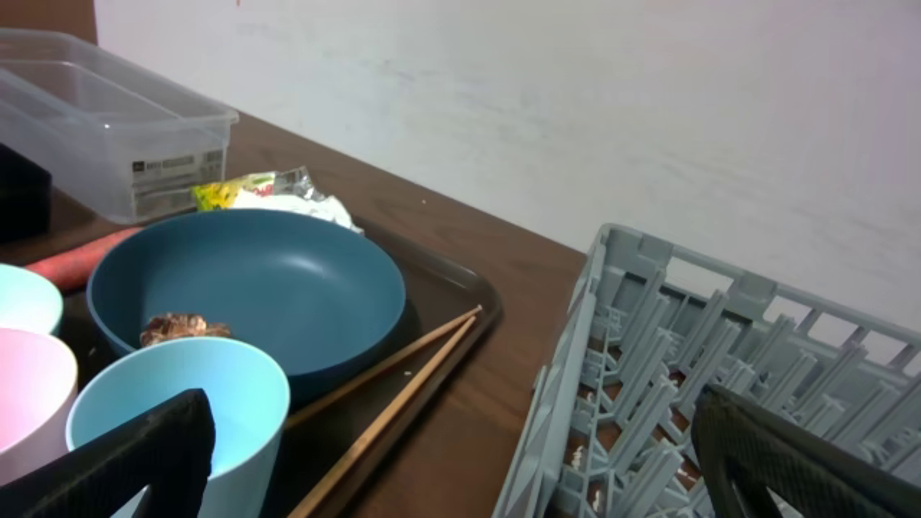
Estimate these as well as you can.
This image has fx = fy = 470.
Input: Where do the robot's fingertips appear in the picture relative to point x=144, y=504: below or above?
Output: above
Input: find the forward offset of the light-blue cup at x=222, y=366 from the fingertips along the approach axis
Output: roughly 104 mm
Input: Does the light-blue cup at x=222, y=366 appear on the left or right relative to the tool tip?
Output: left
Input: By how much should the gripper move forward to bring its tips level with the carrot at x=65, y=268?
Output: roughly 219 mm
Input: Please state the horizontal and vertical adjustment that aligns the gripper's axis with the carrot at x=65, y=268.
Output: left: 277 mm, down: 71 mm
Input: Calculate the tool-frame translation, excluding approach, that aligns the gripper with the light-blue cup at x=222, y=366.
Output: left: 110 mm, down: 66 mm
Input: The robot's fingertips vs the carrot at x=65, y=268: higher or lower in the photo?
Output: lower
